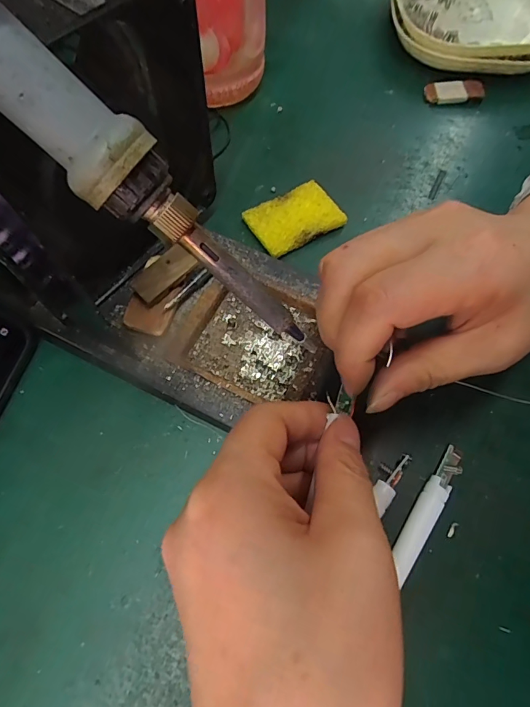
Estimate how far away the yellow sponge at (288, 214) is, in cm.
26.8
